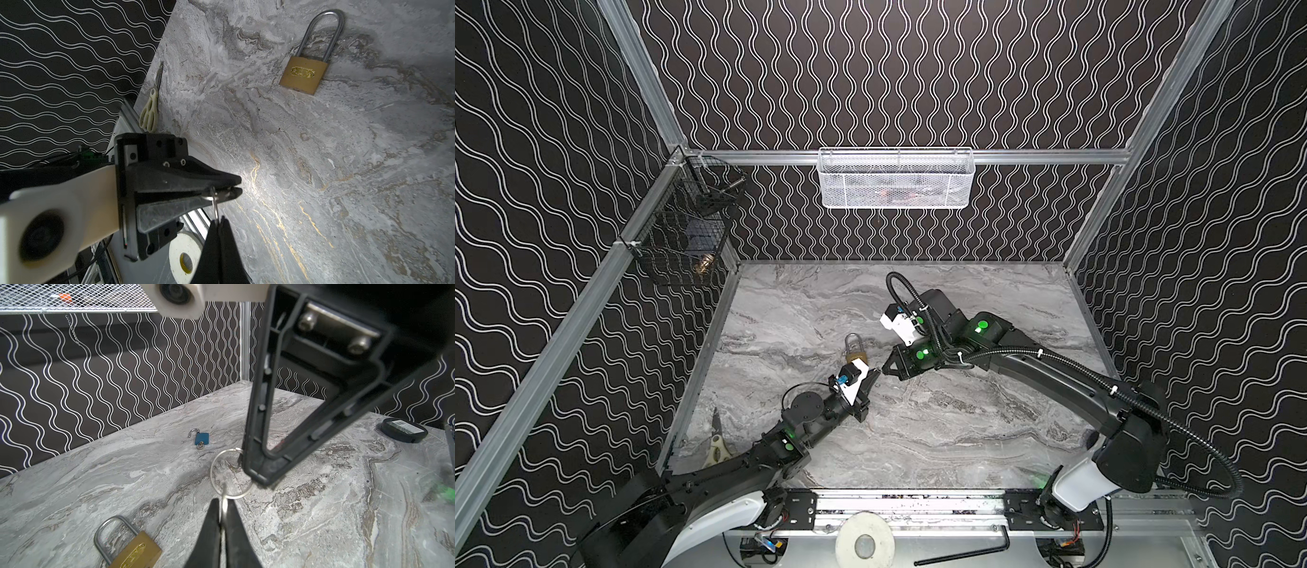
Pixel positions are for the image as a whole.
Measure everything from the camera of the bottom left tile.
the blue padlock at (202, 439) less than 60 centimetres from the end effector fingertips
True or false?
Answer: True.
